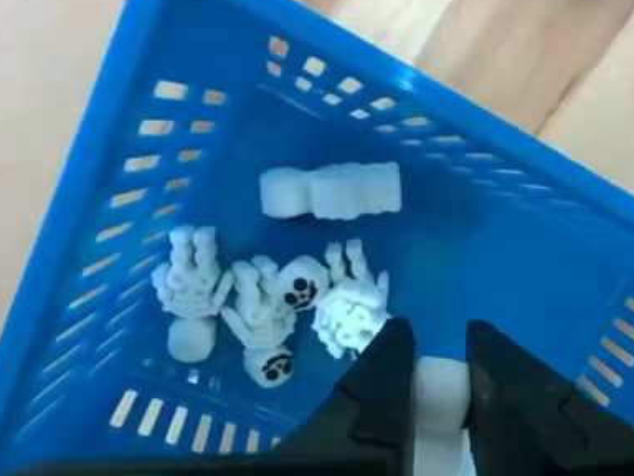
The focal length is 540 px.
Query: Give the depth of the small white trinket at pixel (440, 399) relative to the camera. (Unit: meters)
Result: ~0.091 m
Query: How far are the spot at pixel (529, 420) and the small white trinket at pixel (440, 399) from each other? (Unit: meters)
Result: ~0.028 m
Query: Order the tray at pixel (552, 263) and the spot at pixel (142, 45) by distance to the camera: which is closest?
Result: the spot at pixel (142, 45)
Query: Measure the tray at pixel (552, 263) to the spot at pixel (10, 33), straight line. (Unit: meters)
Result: ~0.148 m
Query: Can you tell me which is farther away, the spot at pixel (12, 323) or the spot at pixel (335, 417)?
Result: the spot at pixel (12, 323)
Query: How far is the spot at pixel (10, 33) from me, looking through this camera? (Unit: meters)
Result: ~0.131 m
